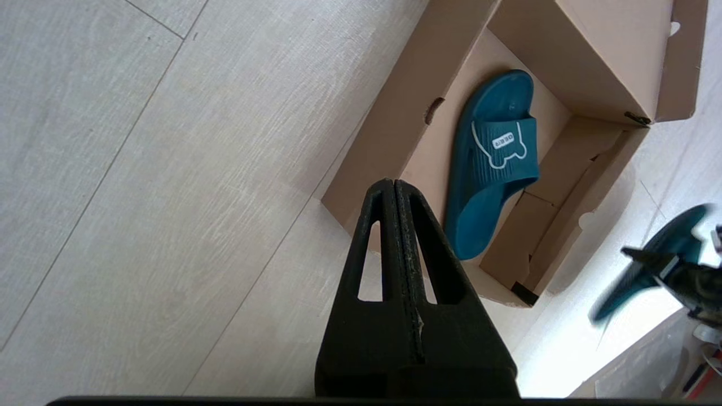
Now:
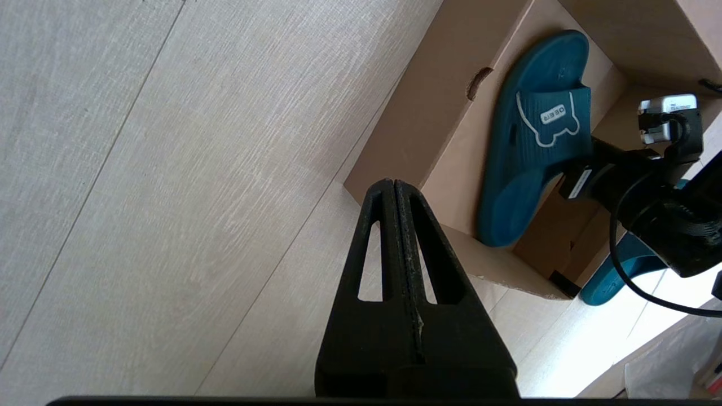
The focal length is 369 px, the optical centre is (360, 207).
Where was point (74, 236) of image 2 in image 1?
[70, 245]
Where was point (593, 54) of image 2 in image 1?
[538, 91]
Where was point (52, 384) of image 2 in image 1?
[34, 394]
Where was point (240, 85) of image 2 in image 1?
[229, 111]
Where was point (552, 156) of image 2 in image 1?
[504, 177]
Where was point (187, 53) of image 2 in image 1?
[184, 82]
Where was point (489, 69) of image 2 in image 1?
[442, 98]
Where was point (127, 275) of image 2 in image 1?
[117, 283]
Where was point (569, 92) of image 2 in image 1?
[517, 122]
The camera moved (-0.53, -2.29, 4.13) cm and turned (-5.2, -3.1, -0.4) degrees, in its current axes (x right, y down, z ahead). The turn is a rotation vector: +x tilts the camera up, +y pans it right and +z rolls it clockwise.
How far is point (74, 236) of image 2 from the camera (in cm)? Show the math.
Match in image 1: (70, 245)
Lens distortion: small
Without the rotation = (70, 245) rotated by (5.2, 3.1, 0.4) degrees = (102, 209)
Parallax in x = 102 - 74 = 28 px
Pixels from centre = 102 - 360 = -258 px
Depth = (focal length × move right - pixels from centre × move ahead) / parallax = (369 × (-0.53) - (-258) × 4.13) / 28 = (-195.57 - (-1065.54)) / 28 = 869.97 / 28 = 31.1 cm
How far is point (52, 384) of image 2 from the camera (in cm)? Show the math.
Match in image 1: (34, 394)
Lens distortion: small
Without the rotation = (34, 394) rotated by (5.2, 3.1, 0.4) degrees = (78, 345)
Parallax in y = 345 - 384 = -39 px
Pixels from centre = 345 - 207 = 138 px
Depth = (focal length × move down - pixels from centre × move ahead) / parallax = (369 × (-2.29) - 138 × 4.13) / (-39) = (-845.01 - 569.94) / (-39) = -1414.95 / (-39) = 36.3 cm
